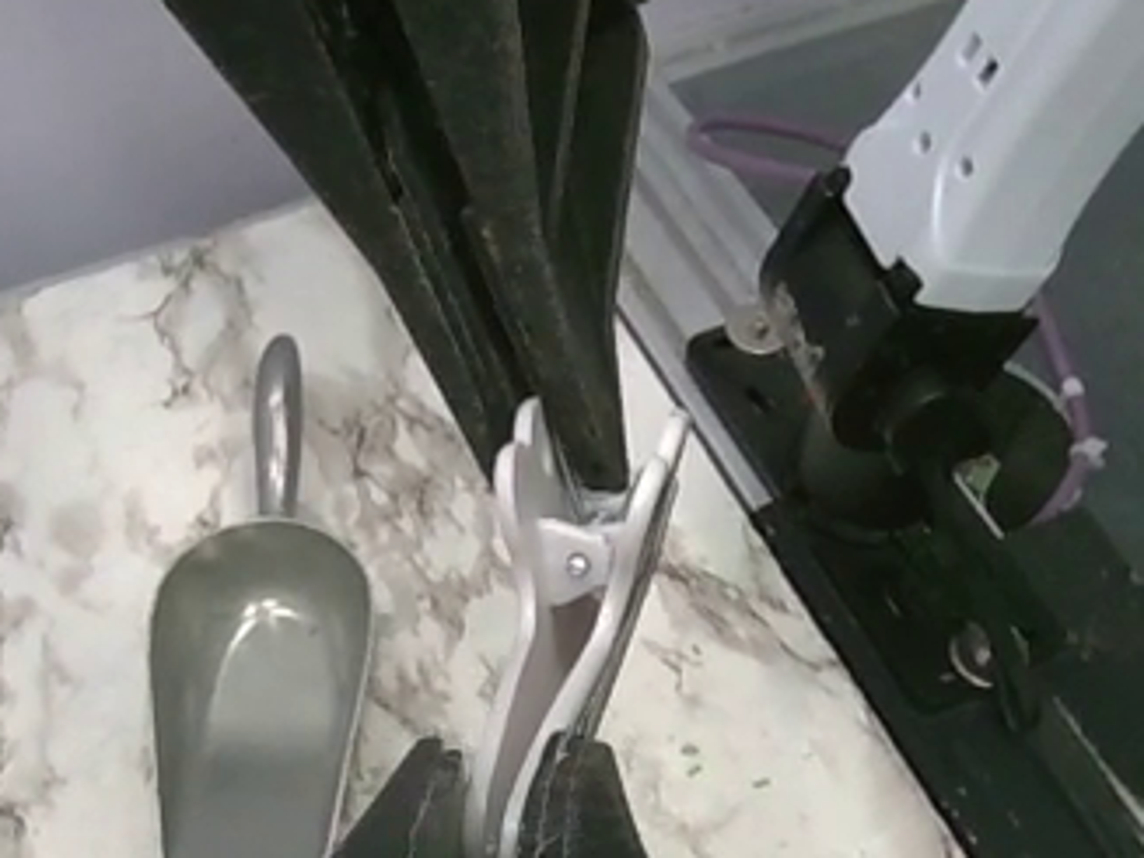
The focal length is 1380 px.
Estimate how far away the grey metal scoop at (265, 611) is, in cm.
50.9
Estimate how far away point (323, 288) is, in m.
0.628
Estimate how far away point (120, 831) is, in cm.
49.2
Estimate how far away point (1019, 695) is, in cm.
51.7
